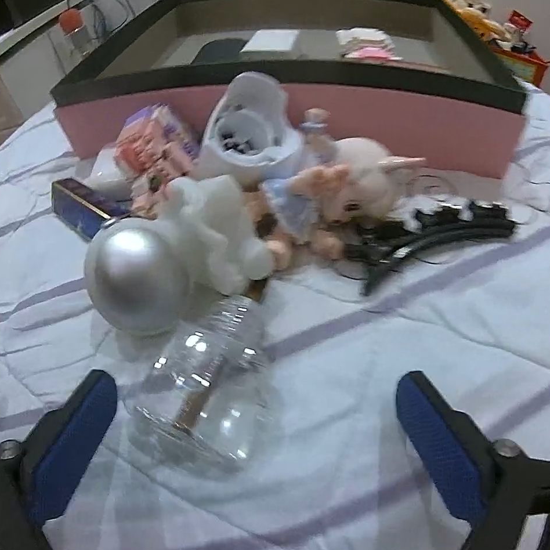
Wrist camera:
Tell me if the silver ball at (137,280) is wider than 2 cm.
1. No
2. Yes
2

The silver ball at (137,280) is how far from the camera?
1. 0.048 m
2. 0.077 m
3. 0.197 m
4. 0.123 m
4

